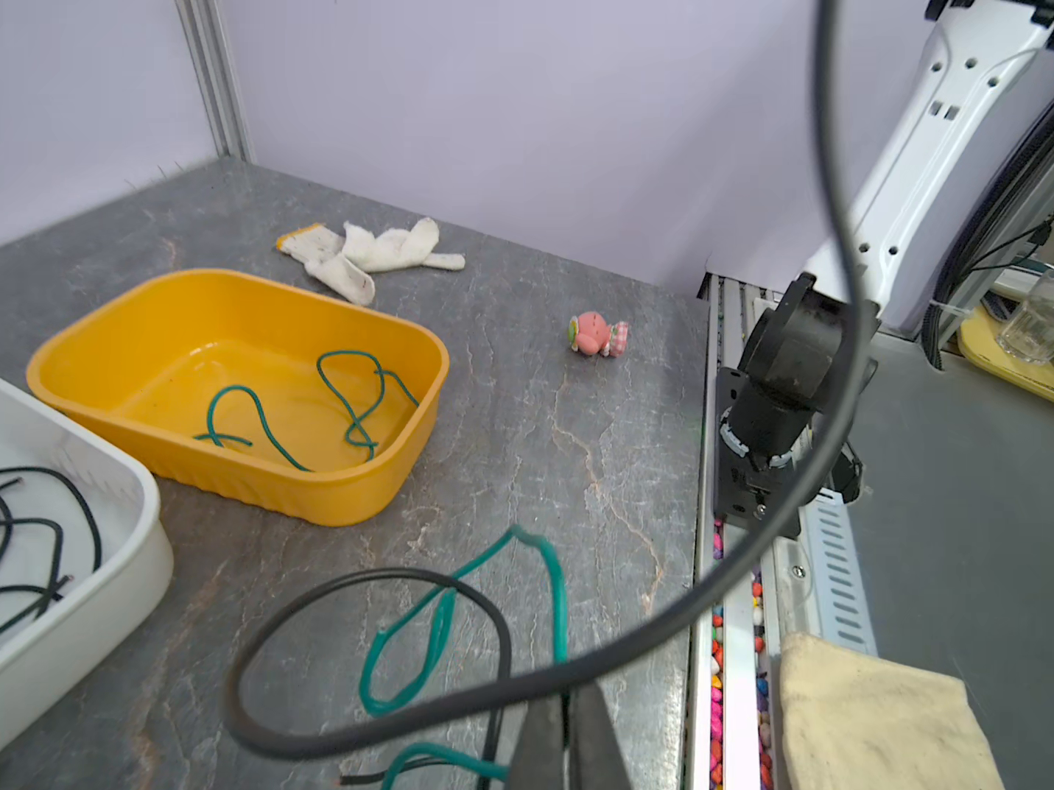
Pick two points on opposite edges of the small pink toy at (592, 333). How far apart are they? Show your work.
Actual size ≈ 5.8 cm
Opposite edges: (569, 331), (627, 336)
Size in the image = sqrt((627 - 569)^2 + (336 - 331)^2) = 58 px
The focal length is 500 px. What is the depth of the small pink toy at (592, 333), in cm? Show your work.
Distance from the camera = focal length * actual size / size in the image = 500 * 5.8 / 58 = 50.0 cm
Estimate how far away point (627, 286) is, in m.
0.638
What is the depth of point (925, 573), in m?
0.404
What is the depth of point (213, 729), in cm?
25.5
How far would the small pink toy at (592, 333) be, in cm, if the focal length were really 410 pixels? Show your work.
Distance from the camera = focal length * actual size / size in the image = 410 * 5.8 / 58 = 41.0 cm
